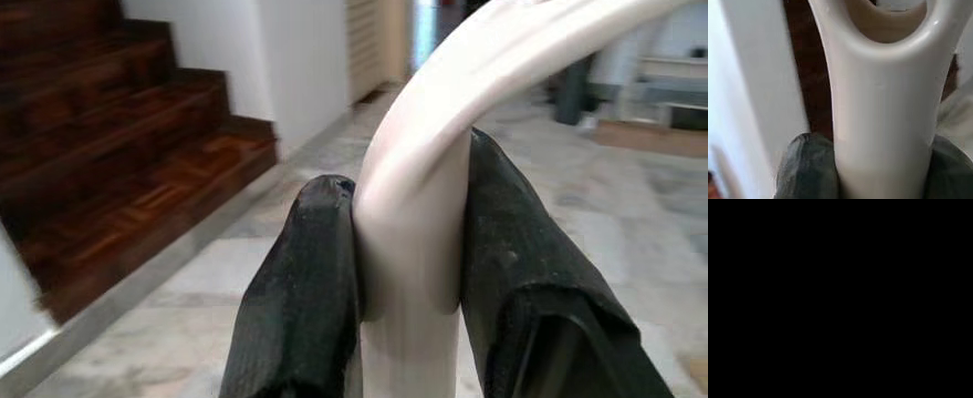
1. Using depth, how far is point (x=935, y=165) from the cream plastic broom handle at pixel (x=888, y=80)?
2.7 centimeters.
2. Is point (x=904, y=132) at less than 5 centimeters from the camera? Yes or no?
No.
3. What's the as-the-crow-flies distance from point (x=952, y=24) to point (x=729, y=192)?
119.4 centimeters.
